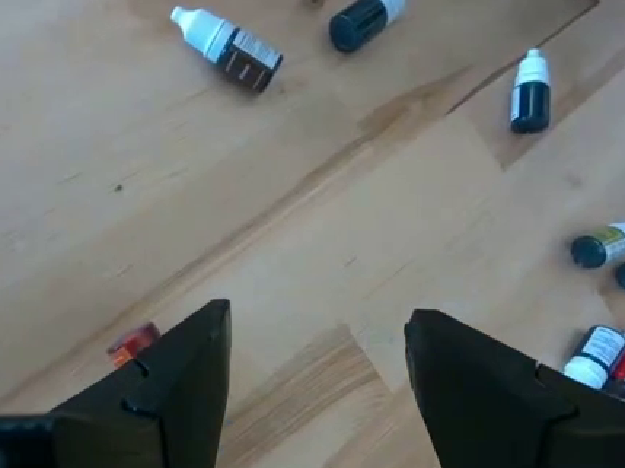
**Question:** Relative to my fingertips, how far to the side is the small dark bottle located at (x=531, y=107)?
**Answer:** 124 millimetres to the right.

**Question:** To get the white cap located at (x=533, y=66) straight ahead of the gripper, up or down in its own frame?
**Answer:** Up.

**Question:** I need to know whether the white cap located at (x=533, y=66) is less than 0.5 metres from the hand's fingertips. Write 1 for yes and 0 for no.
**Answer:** 1

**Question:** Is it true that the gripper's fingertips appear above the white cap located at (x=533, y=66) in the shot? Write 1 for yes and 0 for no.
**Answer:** 0.

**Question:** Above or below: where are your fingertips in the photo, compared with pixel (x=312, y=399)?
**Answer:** Above.

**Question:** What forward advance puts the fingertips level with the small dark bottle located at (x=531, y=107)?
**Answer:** ~165 millimetres.

